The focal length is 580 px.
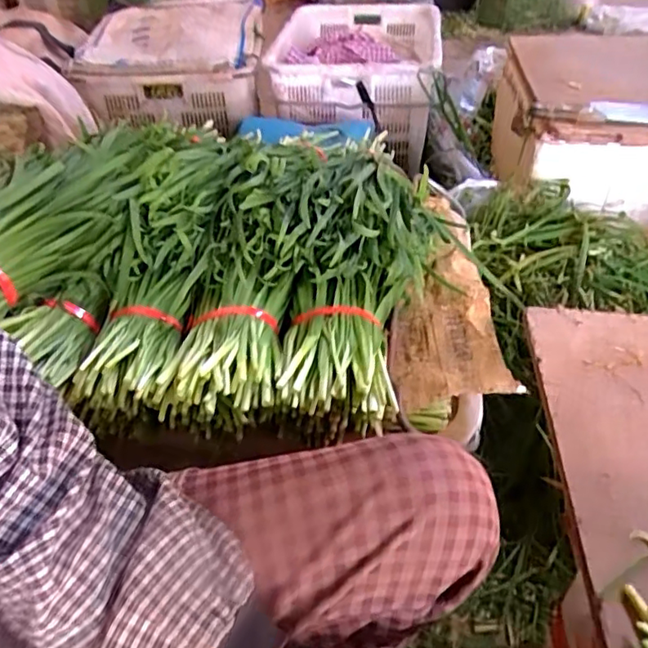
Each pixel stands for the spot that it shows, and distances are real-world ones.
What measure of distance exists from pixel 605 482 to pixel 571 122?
0.658 meters

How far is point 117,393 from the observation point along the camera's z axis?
0.503m

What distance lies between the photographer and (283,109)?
5.614ft

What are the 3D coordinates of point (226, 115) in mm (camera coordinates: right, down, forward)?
(-282, -603, 1662)

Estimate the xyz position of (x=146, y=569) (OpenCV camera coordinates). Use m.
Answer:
(-0.097, 0.134, 0.319)

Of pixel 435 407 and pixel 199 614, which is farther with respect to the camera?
pixel 435 407

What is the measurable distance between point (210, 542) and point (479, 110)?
1.676 m

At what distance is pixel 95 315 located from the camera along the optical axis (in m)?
0.603

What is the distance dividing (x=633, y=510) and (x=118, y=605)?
0.385 m

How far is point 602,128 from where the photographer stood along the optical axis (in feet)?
3.025

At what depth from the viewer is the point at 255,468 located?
40.5 centimetres

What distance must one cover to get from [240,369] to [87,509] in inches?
6.92

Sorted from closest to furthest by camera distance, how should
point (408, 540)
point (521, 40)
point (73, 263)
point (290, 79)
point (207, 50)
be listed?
point (408, 540)
point (73, 263)
point (521, 40)
point (290, 79)
point (207, 50)

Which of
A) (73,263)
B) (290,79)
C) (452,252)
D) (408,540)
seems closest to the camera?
(408,540)

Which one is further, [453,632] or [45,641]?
[453,632]

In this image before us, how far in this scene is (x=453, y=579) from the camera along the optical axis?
1.211ft

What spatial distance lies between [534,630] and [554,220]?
61.6 cm

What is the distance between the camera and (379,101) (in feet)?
5.379

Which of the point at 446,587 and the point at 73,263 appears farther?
the point at 73,263

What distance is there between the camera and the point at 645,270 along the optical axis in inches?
34.75

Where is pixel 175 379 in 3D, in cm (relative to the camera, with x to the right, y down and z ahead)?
(-12.4, 4.6, 48.5)

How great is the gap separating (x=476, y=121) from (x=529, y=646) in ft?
4.717

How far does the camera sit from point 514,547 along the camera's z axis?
0.822 metres
